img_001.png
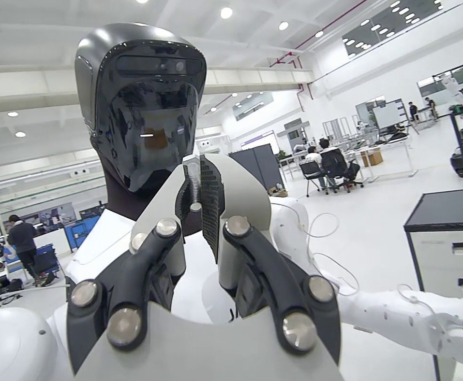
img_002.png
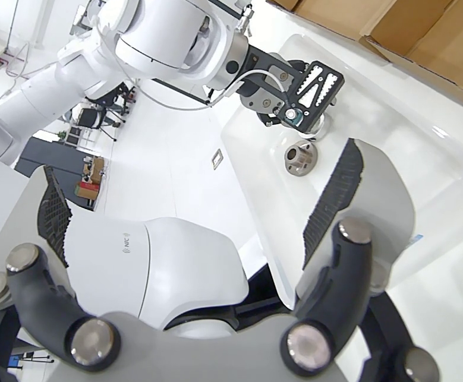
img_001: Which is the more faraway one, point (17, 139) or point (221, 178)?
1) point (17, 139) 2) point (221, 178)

1) point (17, 139)

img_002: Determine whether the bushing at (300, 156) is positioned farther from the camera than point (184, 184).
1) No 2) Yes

1) No

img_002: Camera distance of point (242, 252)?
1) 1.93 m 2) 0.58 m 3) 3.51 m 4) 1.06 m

4) 1.06 m

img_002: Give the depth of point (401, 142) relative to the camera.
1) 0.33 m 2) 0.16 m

1) 0.33 m

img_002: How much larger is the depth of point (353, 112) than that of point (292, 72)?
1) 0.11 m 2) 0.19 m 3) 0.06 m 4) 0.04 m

1) 0.11 m

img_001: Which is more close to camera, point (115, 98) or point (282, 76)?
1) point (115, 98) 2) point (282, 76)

1) point (115, 98)

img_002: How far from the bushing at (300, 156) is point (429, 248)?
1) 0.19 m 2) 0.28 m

1) 0.19 m

